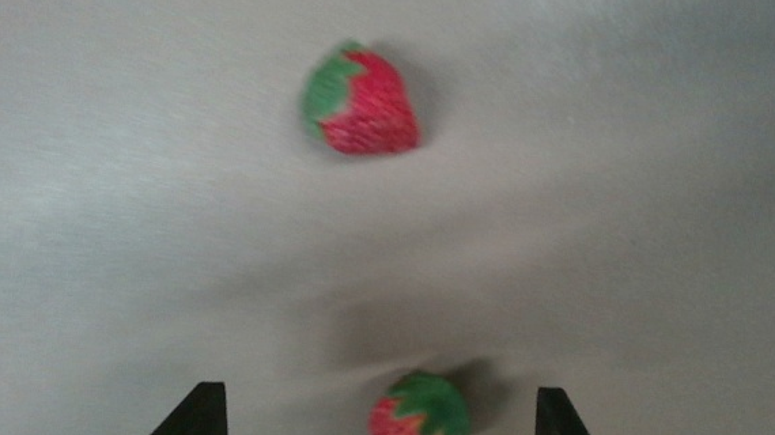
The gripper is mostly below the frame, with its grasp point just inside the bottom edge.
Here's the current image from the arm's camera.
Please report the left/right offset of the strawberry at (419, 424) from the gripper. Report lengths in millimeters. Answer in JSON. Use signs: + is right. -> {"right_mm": 12}
